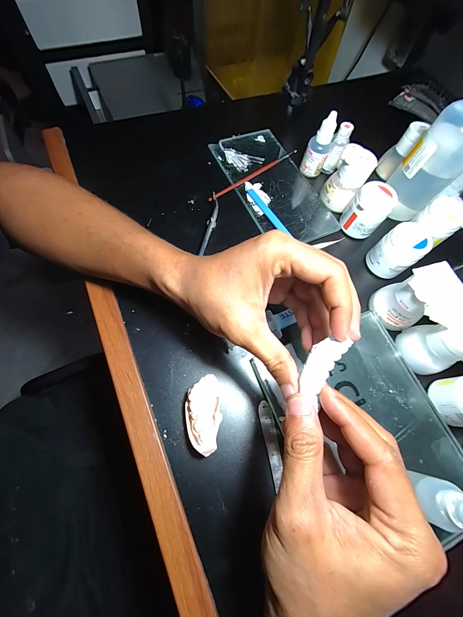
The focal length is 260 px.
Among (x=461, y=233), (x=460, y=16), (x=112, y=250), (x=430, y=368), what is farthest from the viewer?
(x=460, y=16)

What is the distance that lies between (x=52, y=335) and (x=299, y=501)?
1196 mm

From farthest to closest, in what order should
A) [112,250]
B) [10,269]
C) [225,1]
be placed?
1. [10,269]
2. [225,1]
3. [112,250]

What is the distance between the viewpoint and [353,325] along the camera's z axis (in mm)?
181

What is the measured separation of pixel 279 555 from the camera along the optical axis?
13.2 cm

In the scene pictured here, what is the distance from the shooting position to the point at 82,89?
2.621 feet

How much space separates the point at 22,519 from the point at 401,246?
1.620 ft

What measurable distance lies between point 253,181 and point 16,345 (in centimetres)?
114.0

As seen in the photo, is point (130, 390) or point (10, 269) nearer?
point (130, 390)

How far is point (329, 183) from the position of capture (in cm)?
32.8

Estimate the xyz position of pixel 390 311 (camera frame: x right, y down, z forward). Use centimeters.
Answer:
(16.7, 0.3, 26.8)

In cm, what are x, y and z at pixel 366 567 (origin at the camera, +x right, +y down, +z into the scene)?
(6.4, 12.3, 12.2)

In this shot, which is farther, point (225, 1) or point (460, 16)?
point (225, 1)

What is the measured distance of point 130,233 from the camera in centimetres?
21.3

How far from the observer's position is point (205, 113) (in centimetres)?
42.3

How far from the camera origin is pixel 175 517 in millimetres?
203

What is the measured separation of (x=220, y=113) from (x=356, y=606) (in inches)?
22.74

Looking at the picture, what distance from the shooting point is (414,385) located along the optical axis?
26.0 centimetres

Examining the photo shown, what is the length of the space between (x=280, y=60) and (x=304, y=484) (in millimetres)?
826

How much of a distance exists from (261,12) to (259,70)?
13.8 centimetres

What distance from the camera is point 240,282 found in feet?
0.580

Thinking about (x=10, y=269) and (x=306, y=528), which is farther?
(x=10, y=269)

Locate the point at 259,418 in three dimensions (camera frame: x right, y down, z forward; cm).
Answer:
(2.7, 10.4, 24.1)
